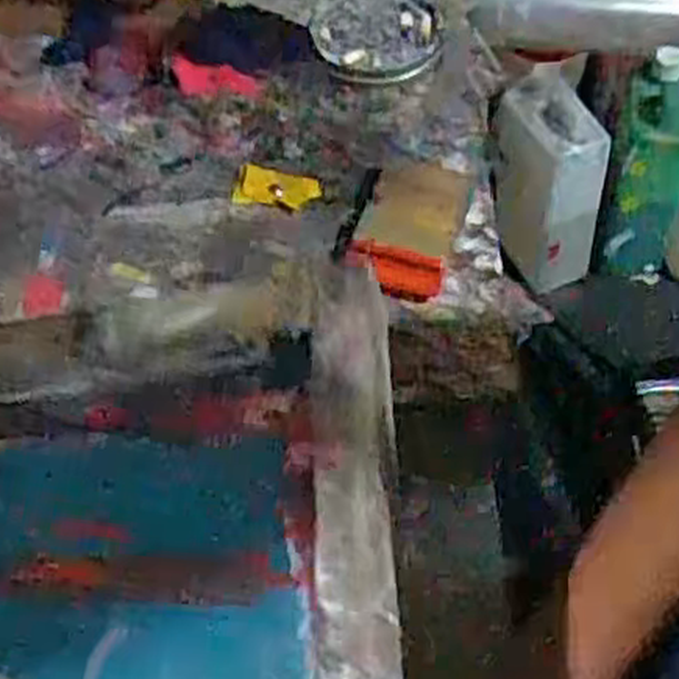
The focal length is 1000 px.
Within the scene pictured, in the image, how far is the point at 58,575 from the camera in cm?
43.8

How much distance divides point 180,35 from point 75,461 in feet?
1.24

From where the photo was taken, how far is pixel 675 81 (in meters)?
0.83

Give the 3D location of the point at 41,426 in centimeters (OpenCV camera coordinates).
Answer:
(-13.2, 3.9, 46.5)

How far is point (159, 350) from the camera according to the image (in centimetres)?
45.4

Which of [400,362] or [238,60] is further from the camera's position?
[238,60]

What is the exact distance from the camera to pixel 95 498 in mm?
450

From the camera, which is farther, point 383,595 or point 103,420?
point 103,420

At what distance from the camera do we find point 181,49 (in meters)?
0.71

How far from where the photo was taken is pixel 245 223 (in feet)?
2.15

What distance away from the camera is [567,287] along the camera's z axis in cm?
95.8

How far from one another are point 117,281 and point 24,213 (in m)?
0.09

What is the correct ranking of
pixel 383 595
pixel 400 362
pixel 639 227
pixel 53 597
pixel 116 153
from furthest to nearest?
pixel 639 227 → pixel 116 153 → pixel 400 362 → pixel 53 597 → pixel 383 595

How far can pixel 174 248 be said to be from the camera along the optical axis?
646 mm

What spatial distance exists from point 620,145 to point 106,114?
0.41 m

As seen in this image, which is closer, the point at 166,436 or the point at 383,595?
the point at 383,595

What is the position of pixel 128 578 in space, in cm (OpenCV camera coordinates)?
(-8.7, 9.9, 43.2)

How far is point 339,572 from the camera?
37.4 cm

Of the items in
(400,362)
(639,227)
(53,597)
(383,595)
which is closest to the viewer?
(383,595)

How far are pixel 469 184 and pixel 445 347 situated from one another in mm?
120

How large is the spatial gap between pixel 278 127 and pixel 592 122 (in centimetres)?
28.1

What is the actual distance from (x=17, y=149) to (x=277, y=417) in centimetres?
35.4

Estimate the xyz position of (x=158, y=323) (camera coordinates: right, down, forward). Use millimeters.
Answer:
(-80, -7, 458)
